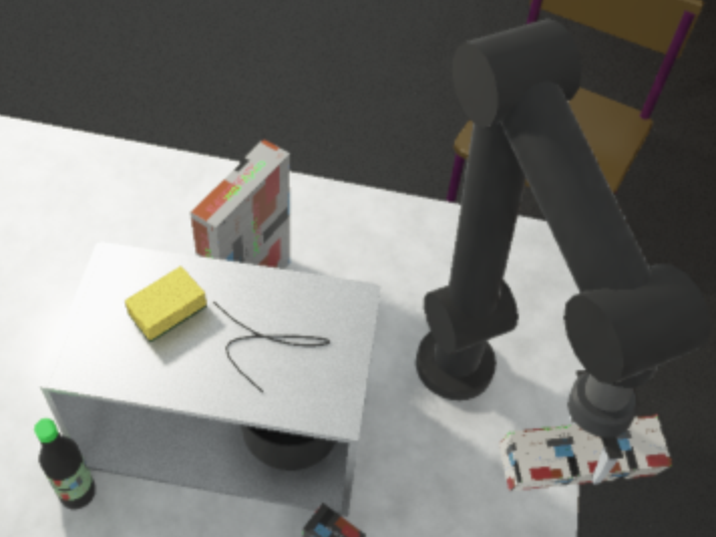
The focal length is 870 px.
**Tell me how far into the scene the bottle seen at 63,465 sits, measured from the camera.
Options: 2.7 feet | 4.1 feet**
4.1 feet

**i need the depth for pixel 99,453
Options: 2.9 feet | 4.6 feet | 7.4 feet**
4.6 feet

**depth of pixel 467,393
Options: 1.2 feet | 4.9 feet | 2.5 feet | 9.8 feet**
4.9 feet

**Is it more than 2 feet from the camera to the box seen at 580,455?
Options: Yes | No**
Yes

